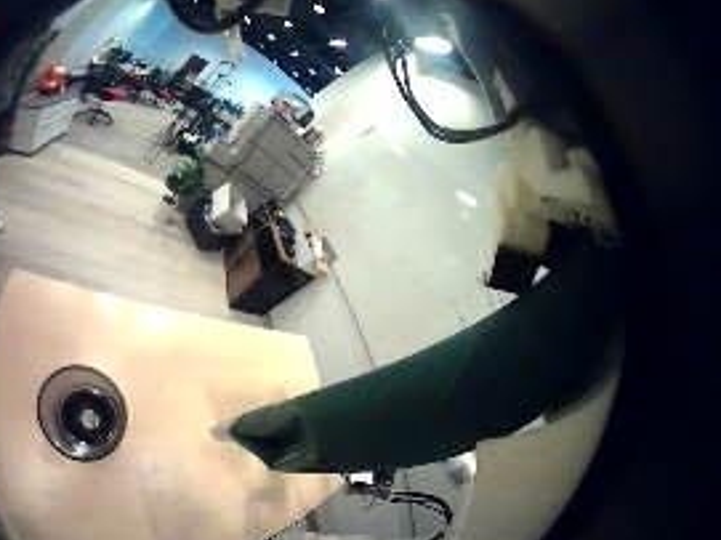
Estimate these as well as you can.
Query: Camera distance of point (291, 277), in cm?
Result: Close to 154.5cm.
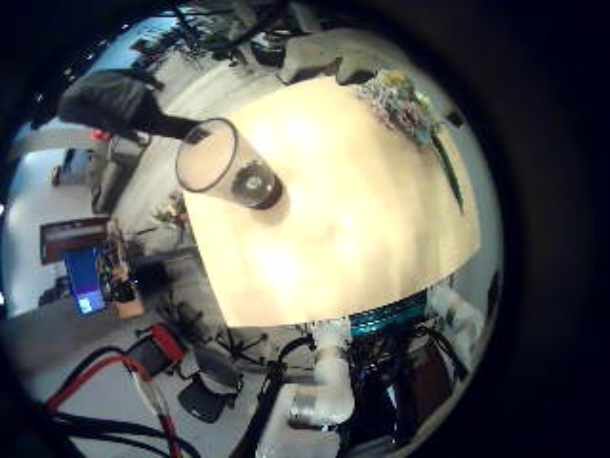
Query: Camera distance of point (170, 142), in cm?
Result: Close to 141.7cm.
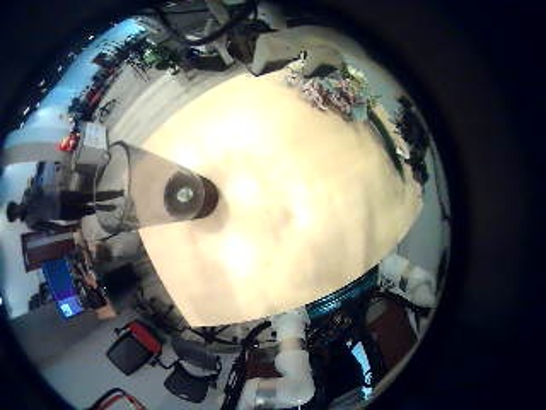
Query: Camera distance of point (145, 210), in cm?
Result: Close to 14.0cm.
